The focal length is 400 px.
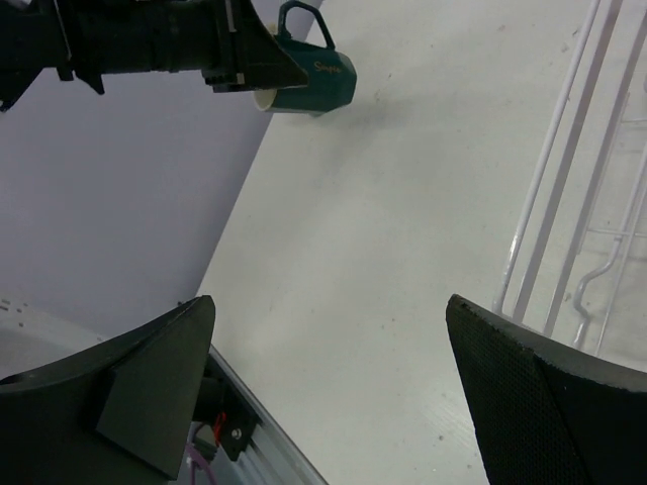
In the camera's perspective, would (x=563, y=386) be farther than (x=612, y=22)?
No

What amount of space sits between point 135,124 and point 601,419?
79.0 centimetres

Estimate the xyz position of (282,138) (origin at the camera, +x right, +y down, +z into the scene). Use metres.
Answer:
(-0.091, -0.204, 0.737)

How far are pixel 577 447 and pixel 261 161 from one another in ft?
2.483

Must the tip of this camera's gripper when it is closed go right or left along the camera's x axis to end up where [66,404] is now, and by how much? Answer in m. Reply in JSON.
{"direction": "left", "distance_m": 0.044}

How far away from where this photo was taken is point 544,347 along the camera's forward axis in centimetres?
9.2

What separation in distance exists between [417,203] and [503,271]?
0.443 feet

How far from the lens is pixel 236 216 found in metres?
0.777

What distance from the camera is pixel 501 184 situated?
382mm

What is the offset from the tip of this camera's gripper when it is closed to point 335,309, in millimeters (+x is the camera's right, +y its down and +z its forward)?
(6, 58, 346)

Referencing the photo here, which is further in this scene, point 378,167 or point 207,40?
point 378,167

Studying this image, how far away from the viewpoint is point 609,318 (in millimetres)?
285

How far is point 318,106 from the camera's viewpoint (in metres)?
0.473

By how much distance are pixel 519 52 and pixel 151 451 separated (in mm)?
476

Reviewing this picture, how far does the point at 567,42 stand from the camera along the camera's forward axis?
14.89 inches

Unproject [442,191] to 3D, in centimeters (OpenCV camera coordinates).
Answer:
(12.0, -6.2, 43.1)

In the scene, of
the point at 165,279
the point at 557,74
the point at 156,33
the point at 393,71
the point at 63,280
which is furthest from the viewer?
the point at 165,279

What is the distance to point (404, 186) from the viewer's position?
47.4cm

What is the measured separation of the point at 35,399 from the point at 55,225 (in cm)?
74.6

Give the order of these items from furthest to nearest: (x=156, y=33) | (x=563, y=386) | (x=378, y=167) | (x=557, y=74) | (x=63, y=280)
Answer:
(x=63, y=280) > (x=378, y=167) > (x=557, y=74) > (x=156, y=33) > (x=563, y=386)

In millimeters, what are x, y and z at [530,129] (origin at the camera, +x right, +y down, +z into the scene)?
(190, -114, 378)

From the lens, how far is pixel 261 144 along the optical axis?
80.3cm

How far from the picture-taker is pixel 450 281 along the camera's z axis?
0.389 m

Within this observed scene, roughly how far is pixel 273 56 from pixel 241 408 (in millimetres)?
448

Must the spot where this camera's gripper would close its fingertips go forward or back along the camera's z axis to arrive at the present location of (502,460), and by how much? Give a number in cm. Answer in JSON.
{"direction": "back", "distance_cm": 5.0}

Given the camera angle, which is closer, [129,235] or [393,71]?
[393,71]

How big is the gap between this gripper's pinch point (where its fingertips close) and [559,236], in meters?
0.262
